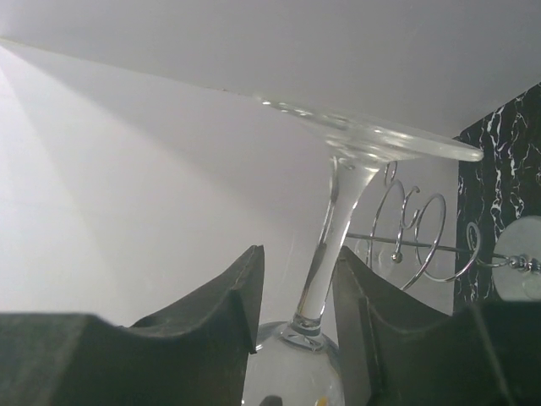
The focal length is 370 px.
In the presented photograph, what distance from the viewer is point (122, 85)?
2.463 feet

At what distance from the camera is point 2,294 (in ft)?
2.154

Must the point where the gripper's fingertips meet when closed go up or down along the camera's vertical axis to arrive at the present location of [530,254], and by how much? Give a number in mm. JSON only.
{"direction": "down", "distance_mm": 52}

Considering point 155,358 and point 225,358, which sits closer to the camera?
point 155,358

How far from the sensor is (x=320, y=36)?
571 mm

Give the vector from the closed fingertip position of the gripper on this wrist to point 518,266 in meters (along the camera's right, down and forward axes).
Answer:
(0.341, 0.070, 0.338)

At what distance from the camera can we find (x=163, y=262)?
69.5cm

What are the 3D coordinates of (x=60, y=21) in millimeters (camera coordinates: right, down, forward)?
(-354, -307, 651)

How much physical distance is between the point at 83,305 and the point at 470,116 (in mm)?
804

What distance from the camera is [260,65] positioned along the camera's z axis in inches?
26.29

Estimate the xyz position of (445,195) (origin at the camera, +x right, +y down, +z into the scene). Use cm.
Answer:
(38.1, -1.6, 76.4)

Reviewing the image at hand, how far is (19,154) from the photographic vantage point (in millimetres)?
704

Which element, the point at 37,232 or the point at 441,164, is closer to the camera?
the point at 37,232

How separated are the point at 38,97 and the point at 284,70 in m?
0.467

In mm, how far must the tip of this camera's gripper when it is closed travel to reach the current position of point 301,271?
585

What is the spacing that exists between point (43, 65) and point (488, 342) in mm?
885

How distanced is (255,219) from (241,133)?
18.0cm

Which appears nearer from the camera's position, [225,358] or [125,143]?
[225,358]

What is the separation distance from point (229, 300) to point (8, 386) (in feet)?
0.195

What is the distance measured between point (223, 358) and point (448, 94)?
0.695 meters

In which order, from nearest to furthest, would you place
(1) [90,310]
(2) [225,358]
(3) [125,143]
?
(2) [225,358], (1) [90,310], (3) [125,143]

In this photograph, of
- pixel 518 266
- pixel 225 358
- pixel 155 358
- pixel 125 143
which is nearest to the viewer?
pixel 155 358

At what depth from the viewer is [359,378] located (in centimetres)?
8.6

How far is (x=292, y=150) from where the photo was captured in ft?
2.509

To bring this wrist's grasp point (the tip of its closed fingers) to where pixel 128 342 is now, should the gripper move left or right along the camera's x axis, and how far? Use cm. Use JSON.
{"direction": "left", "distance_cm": 2.8}

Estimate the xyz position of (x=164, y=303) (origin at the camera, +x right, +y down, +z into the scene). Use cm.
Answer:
(-19.1, 18.2, 68.1)

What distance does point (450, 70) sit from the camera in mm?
583
